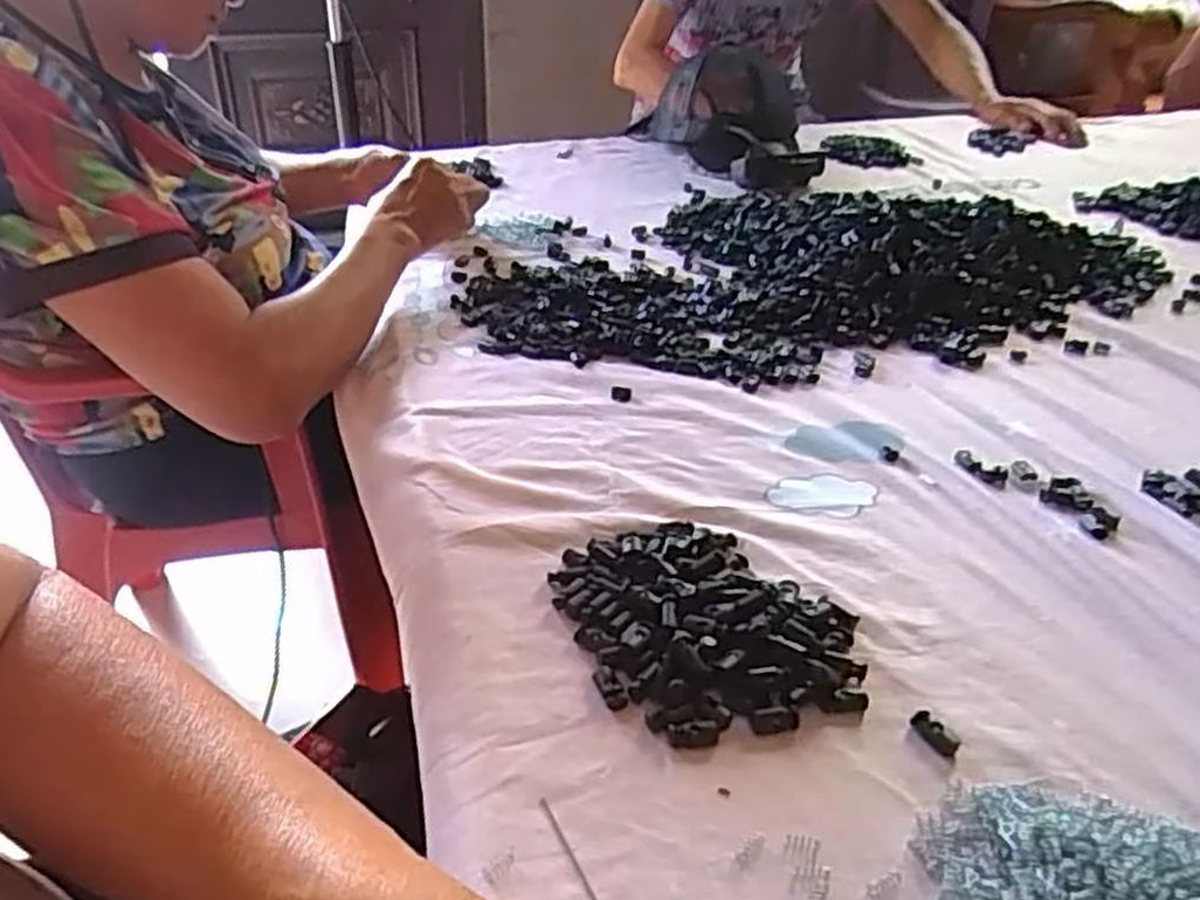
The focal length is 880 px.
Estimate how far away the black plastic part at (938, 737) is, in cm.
38.3
